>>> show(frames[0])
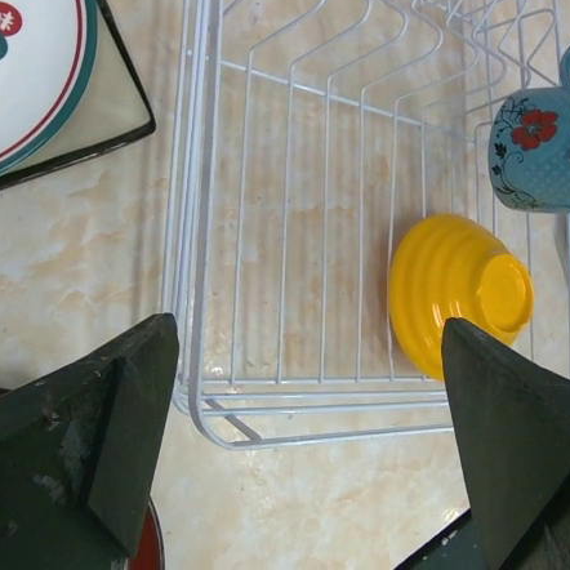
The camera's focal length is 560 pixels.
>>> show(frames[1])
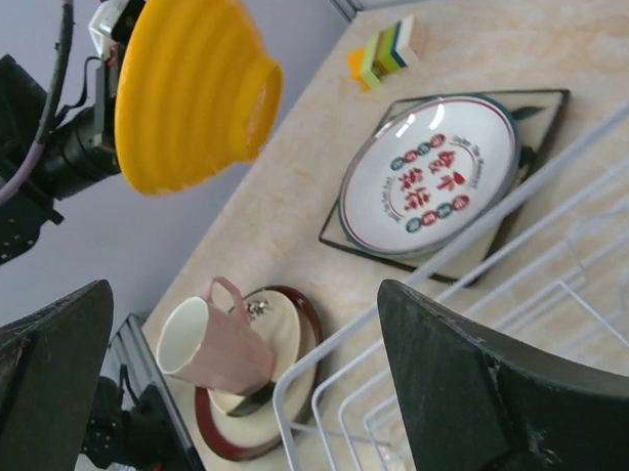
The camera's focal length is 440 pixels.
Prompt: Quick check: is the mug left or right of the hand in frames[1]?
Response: left

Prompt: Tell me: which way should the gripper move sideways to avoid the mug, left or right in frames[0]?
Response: left

